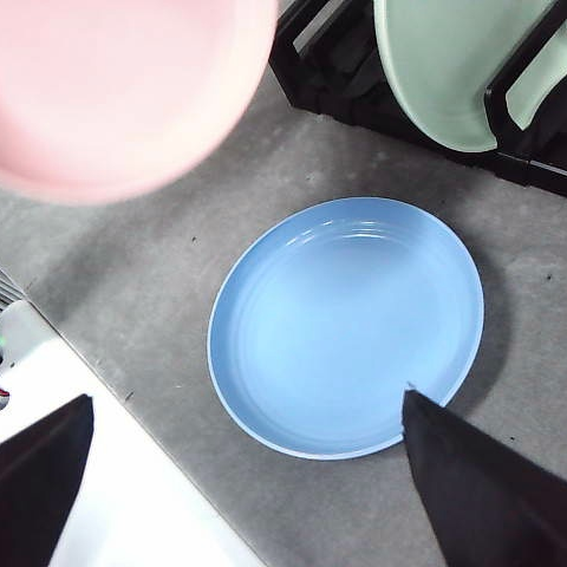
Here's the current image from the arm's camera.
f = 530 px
Between the black plate rack at 562,154 and the blue plate at 350,307, the object the gripper's fingertips would have to travel farther to reach is the black plate rack.
The vertical direction in the picture that takes the pink plate at 79,100 to the blue plate at 350,307 is down.
For the pink plate at 79,100 to get to the blue plate at 350,307, it must be dragged across the image to the right.
